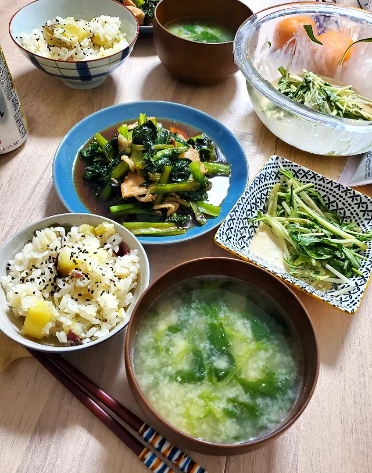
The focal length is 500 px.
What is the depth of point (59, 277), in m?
0.34
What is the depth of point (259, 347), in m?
0.31
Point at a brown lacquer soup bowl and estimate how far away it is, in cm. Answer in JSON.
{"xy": [269, 303], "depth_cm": 31.9}
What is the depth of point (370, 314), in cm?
37.1
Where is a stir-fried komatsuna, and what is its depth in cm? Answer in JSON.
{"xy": [154, 176], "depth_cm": 41.8}
